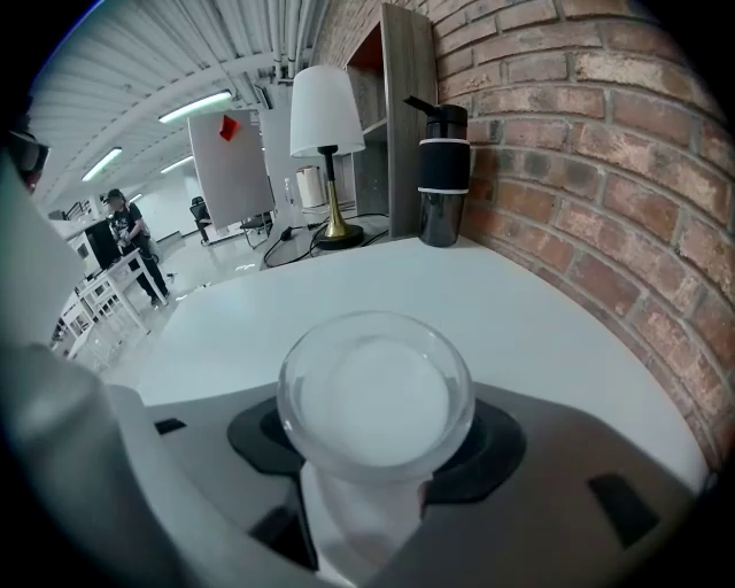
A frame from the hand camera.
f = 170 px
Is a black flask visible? Yep
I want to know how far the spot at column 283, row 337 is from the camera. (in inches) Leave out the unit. 6.8
